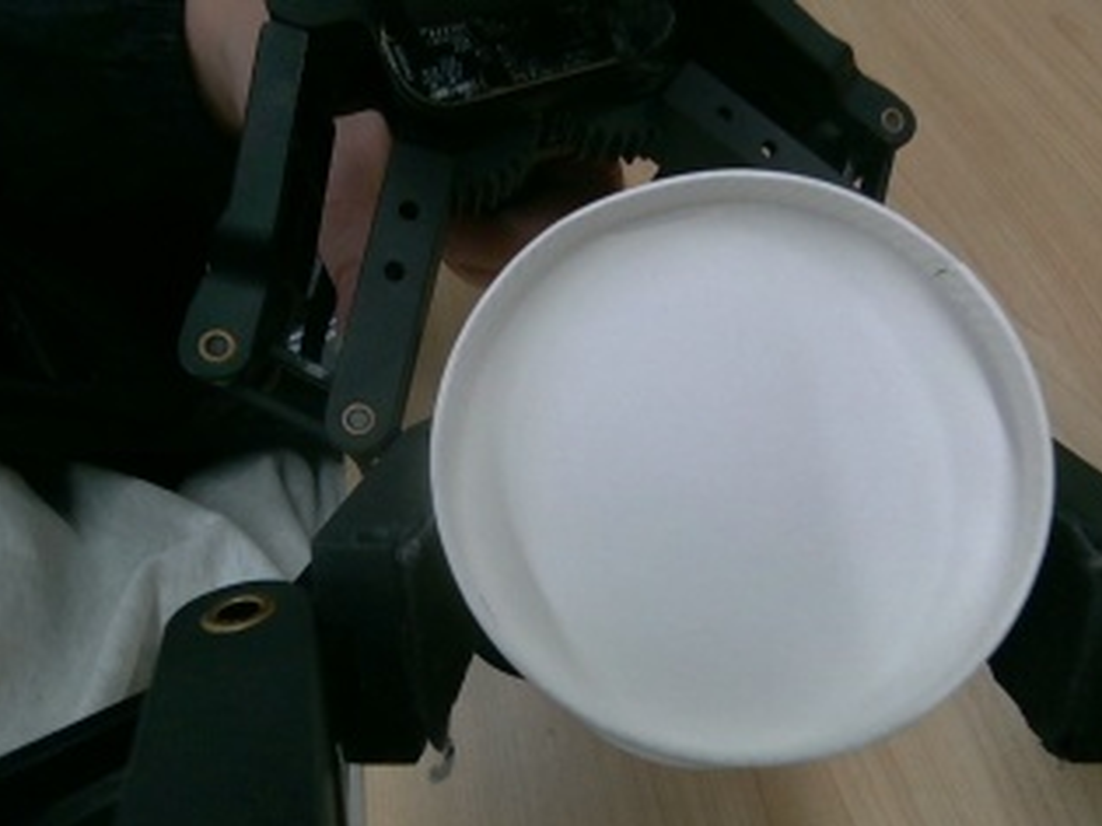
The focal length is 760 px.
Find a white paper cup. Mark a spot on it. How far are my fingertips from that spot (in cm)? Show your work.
Where the fingertips would meet: pixel (712, 463), depth: about 11.2 cm
White paper cup: pixel (743, 435), depth: about 7.6 cm
Ahead = object depth - fingertip depth = 7.6 - 11.2 = -3.6 cm
Right of the fingertips: about 0.0 cm
Down from the fingertips: about -0.5 cm
Straight-line distance = sqrt(ahead^2 + right^2 + down^2) = sqrt((-3.6)^2 + 0.0^2 + (-0.5)^2) = 3.6 cm
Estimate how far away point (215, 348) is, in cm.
11.0
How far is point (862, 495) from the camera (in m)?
0.075
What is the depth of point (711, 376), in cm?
7.7
